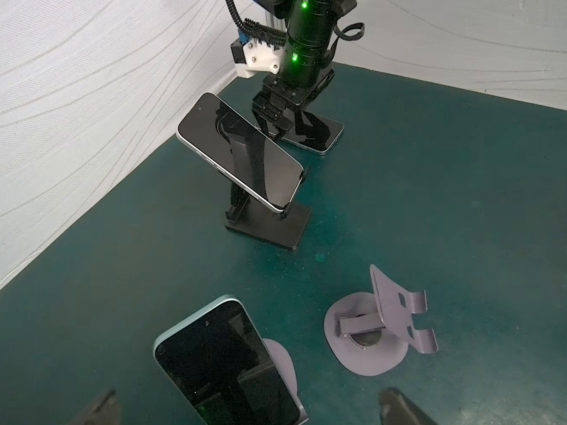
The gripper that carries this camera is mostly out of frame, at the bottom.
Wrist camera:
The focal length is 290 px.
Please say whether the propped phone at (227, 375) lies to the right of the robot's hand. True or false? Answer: false
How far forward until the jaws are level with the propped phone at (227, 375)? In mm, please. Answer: Still 94 mm.
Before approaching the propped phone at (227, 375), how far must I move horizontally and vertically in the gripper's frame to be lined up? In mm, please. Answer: Shift 14 mm left and 96 mm down.
